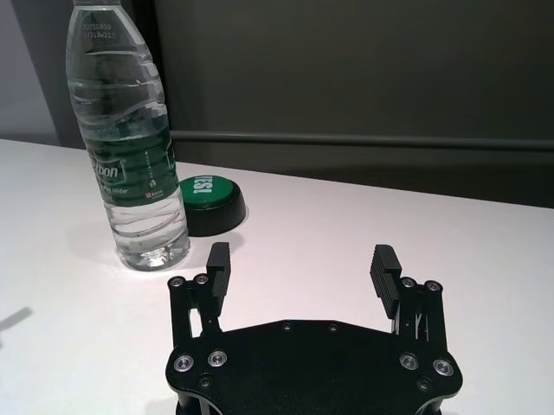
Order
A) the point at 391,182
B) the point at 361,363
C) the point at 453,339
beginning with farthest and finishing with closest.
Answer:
1. the point at 391,182
2. the point at 453,339
3. the point at 361,363

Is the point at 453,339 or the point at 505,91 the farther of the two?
the point at 505,91

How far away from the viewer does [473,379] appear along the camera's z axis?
0.697 feet

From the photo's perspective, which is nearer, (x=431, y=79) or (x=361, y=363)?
(x=361, y=363)

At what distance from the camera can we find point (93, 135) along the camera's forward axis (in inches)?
9.23

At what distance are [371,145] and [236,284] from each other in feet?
1.747

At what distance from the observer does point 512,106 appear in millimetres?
814

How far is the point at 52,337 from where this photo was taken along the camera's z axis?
0.781ft

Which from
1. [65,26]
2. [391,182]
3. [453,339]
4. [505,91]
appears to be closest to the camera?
[453,339]

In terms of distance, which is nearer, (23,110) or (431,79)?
(23,110)

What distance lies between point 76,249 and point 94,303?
0.086 meters

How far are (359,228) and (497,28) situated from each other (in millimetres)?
688

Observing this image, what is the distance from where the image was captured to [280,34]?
2.614 feet

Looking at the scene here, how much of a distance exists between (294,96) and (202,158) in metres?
0.331

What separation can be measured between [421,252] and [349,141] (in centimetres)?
43.4

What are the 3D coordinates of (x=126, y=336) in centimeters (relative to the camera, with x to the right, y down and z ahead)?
(-10.8, 8.9, 24.0)

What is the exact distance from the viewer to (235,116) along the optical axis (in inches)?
36.02

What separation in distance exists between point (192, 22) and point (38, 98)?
40.9 centimetres

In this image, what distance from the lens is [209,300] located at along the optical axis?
13.9 centimetres

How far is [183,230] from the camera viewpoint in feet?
1.017

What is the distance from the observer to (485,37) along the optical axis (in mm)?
751

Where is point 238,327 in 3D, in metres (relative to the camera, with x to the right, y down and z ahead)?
(-0.029, 0.084, 0.248)

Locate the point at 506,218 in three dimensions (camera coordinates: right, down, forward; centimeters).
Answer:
(25.6, 0.8, 38.0)
